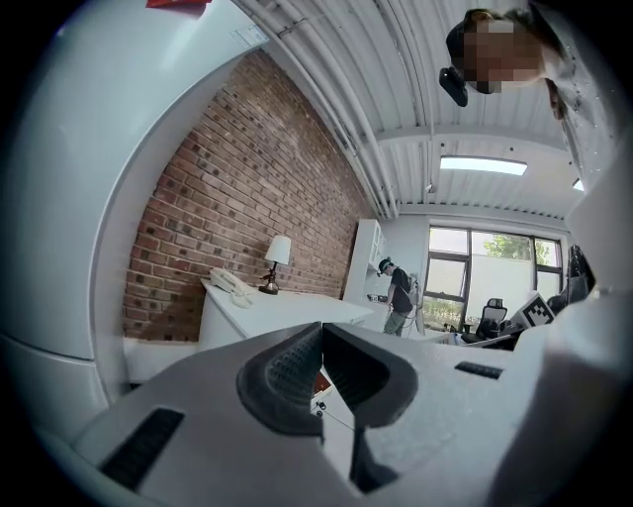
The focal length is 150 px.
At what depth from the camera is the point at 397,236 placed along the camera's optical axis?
2981 millimetres

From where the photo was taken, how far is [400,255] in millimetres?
2856

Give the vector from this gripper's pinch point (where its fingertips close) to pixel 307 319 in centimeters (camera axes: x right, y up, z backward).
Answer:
(-5.7, -23.5, -49.9)

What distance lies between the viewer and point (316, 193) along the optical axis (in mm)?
1386

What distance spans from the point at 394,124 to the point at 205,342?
2657 millimetres

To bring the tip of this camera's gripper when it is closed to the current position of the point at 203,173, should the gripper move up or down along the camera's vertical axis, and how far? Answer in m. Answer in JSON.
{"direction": "up", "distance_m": 0.467}

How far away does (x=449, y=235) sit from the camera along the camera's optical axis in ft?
8.789

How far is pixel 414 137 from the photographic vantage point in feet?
4.288

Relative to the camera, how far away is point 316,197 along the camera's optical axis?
1393mm

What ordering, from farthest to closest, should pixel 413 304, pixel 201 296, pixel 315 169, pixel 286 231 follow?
pixel 413 304 > pixel 315 169 > pixel 286 231 > pixel 201 296

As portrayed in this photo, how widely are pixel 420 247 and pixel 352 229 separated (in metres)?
1.686

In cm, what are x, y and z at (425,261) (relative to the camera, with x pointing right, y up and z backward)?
(211.2, -19.1, -257.9)

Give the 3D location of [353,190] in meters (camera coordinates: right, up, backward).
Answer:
(0.512, 0.902, -2.065)

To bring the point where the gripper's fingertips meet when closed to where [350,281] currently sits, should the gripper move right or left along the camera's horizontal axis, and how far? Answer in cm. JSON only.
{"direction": "right", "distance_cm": 43.1}

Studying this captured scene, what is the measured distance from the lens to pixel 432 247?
2.822 metres

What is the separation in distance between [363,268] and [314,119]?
1.851 meters

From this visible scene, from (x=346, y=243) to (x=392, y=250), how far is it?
148.8 centimetres

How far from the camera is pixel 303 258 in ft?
4.430

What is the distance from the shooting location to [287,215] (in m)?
1.140

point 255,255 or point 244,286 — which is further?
point 255,255

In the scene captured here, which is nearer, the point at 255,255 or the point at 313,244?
the point at 255,255

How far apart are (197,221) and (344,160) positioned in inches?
71.67

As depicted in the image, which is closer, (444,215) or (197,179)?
(197,179)

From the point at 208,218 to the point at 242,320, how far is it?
60.1cm

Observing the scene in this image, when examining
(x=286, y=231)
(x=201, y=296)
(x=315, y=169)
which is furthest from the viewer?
(x=315, y=169)

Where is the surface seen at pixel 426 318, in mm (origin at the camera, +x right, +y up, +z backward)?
(2203, -1349, -2513)

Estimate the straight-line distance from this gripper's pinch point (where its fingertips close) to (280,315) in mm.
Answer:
523
